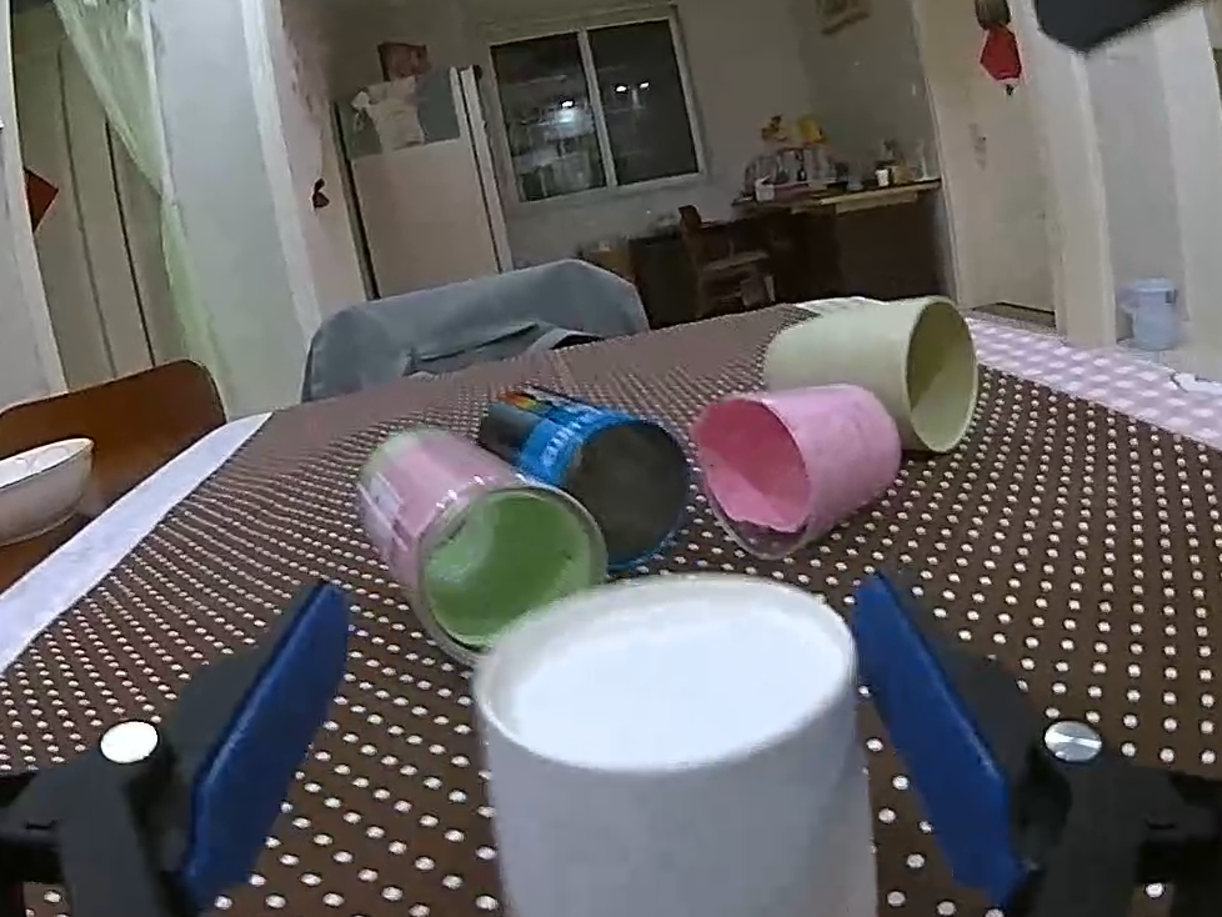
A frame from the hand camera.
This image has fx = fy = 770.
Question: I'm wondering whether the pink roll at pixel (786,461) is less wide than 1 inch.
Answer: no

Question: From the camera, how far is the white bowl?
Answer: approx. 19.3 inches

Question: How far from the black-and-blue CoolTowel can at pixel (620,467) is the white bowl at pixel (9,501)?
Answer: approx. 20.6 inches

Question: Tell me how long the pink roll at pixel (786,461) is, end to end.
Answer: approx. 3.3 inches

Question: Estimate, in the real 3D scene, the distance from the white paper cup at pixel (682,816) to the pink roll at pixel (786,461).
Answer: approx. 9.1 inches

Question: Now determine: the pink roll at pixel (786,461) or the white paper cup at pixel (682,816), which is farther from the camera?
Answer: the pink roll

